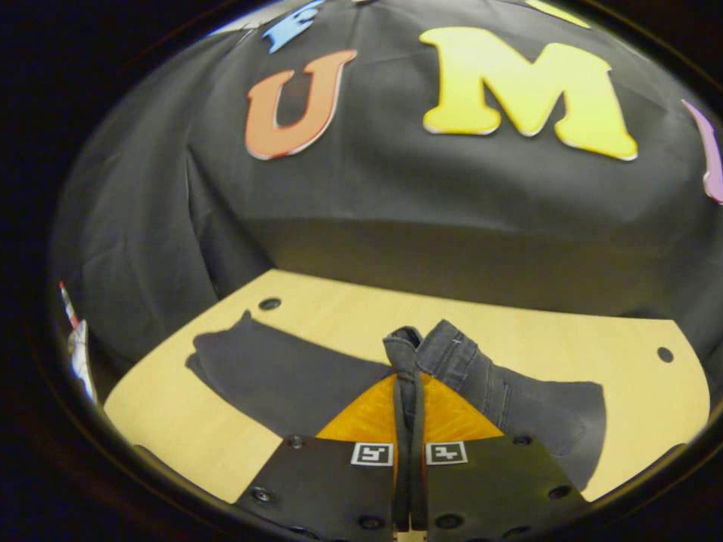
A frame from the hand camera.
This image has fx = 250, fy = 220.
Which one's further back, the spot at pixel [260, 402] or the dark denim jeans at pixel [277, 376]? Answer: The dark denim jeans at pixel [277, 376].
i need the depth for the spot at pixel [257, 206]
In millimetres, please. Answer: 564 mm.
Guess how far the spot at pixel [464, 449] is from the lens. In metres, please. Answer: 0.054 m.
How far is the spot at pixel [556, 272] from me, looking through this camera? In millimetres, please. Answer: 342 mm.
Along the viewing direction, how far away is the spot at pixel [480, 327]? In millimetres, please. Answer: 394 mm.
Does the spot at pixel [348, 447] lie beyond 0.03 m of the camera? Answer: Yes.
